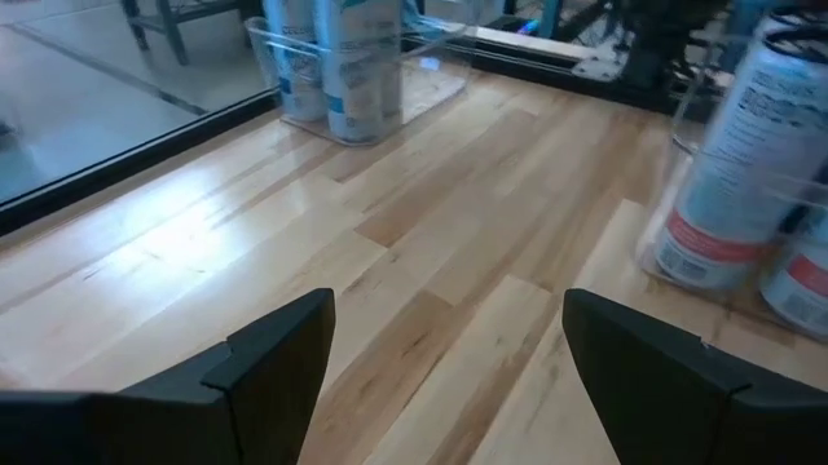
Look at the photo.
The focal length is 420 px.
In a straight line, how far is the soda can at (300, 58) from the fingertips in inches? Number only.
16.0
